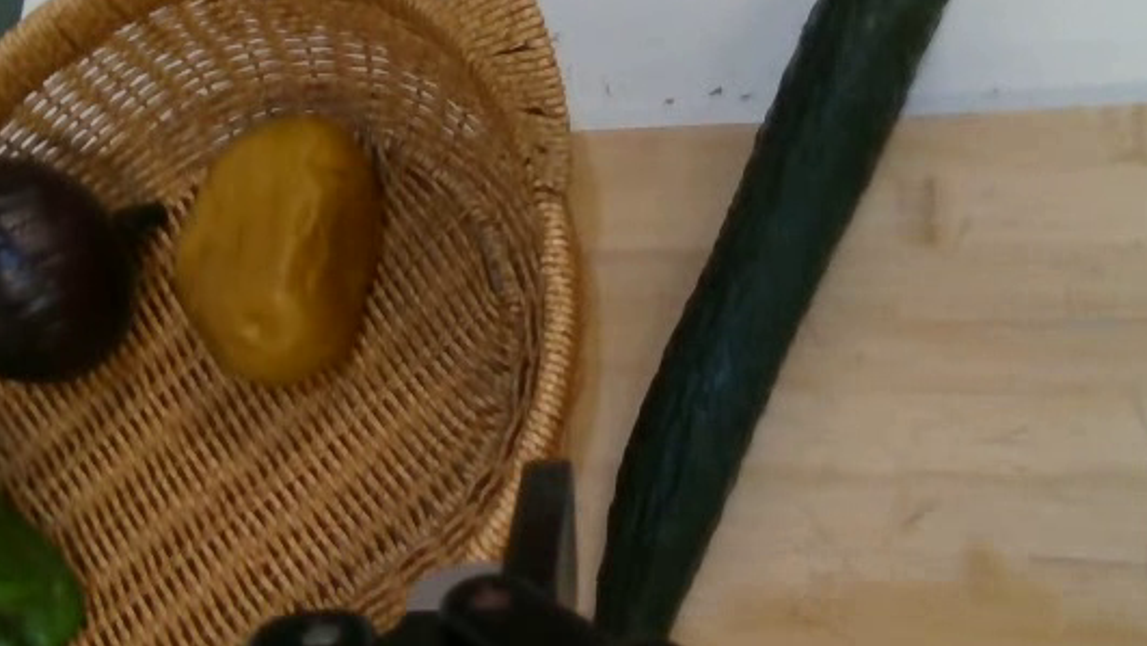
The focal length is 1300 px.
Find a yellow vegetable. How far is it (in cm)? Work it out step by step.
Location: (279, 236)
Edge pixels: (246, 376), (311, 116)
Size in pixels = √((311 - 246)² + (376 - 116)²) = 268 px
True size ≈ 9.0 cm
Distance = focal length · true size / size in pixels = 1300 · 9.0 / 268 = 43.7 cm
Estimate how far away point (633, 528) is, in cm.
39.5
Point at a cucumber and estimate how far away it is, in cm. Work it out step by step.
Location: (869, 27)
Edge pixels: (731, 203), (832, 247)
Size in pixels = √((832 - 731)² + (247 - 203)²) = 110 px
True size ≈ 3.5 cm
Distance = focal length · true size / size in pixels = 1300 · 3.5 / 110 = 41.4 cm
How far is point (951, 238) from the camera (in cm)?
42.1
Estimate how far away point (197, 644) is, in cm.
45.7
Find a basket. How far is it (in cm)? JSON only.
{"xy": [212, 506], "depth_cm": 47.1}
